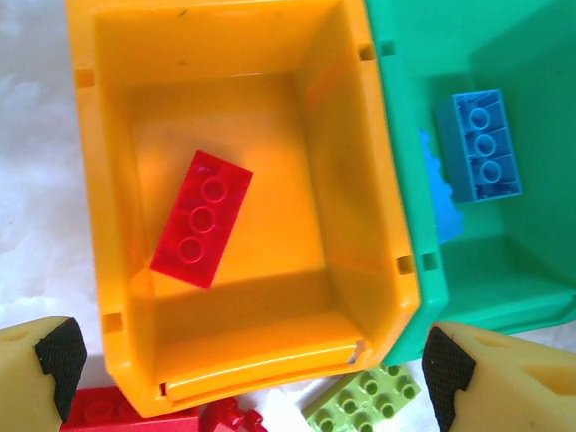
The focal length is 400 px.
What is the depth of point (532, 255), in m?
0.219
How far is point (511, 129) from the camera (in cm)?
22.9
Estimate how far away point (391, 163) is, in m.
0.159
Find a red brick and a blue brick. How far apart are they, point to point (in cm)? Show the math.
Red brick: at (201, 218), depth ≈ 20.0 cm
Blue brick: at (484, 144), depth ≈ 22.7 cm
Offset across the image ≈ 16.6 cm
Depth offset = 22.7 - 20.0 = 2.7 cm
Distance = sqrt(offset across the image^2 + depth offset^2) = sqrt(16.6^2 + 2.7^2) = 16.8 cm
